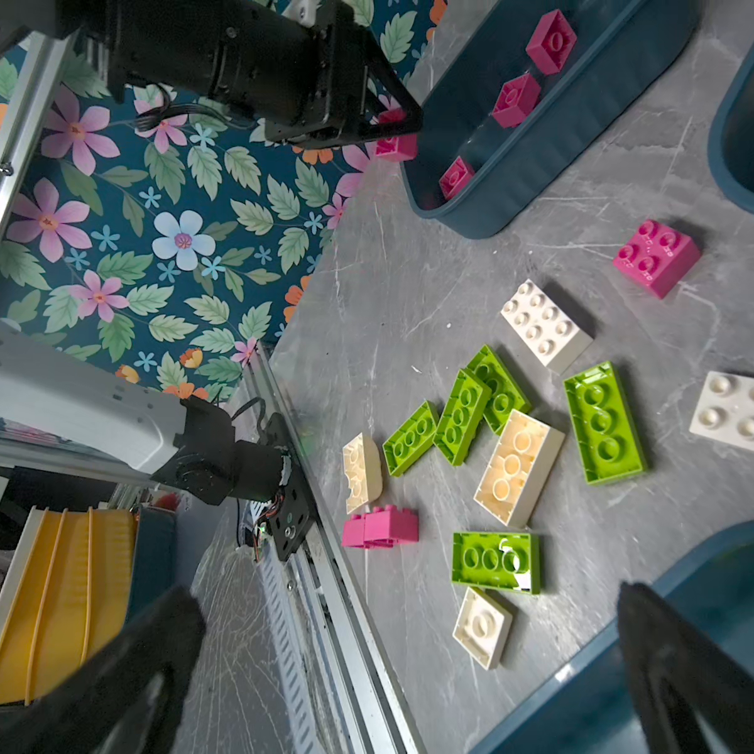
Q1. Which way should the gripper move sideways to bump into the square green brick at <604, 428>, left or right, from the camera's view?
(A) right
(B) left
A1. A

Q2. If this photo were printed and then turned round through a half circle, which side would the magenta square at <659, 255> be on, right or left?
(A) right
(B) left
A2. B

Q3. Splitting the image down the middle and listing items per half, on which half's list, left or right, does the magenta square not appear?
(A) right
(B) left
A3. B

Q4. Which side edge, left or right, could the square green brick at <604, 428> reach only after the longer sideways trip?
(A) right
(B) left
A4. B

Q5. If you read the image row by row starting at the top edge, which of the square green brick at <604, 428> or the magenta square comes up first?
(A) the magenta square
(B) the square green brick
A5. A

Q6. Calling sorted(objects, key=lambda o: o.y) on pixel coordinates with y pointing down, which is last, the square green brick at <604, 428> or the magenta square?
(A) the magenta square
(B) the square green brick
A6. B

